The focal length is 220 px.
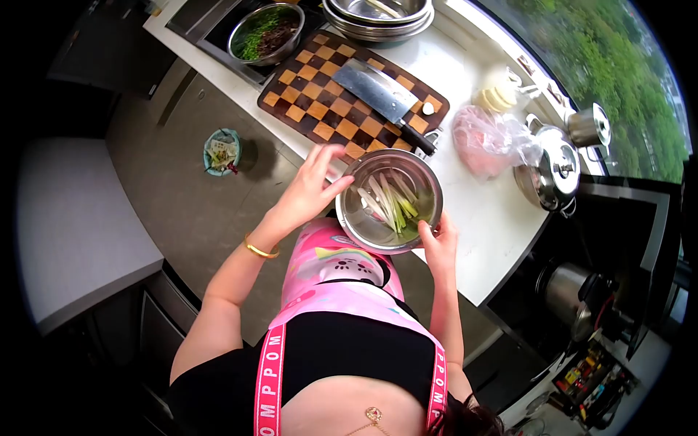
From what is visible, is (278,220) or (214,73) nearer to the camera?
(278,220)

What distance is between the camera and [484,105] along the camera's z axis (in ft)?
1.48

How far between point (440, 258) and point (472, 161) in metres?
0.30

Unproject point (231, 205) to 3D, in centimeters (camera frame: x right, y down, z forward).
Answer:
(-77.5, -3.3, 120.7)

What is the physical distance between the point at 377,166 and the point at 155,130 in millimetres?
1654

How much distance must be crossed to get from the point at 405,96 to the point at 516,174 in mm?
375

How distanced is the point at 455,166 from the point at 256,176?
108.9 centimetres

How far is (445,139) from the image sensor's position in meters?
0.53

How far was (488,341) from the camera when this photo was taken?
122.6 centimetres

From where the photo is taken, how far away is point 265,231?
30.2 cm

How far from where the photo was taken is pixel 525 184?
48.3 cm

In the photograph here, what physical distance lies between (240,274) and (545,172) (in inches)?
26.16

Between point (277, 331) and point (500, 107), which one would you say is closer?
point (277, 331)

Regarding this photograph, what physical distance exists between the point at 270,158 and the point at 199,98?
695 mm

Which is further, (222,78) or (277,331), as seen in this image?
(222,78)

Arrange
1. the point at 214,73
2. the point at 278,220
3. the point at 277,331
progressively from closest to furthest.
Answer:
the point at 277,331
the point at 278,220
the point at 214,73

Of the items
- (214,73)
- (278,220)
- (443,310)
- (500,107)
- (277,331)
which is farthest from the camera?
(214,73)

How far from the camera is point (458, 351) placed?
0.34 m

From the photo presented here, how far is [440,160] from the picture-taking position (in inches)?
21.22

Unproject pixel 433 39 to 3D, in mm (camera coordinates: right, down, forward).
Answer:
(242, -557, 535)

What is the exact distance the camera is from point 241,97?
1.709 feet

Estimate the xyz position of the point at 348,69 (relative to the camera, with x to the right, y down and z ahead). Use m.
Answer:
(-0.027, -0.355, 0.481)

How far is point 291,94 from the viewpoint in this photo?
1.620 ft
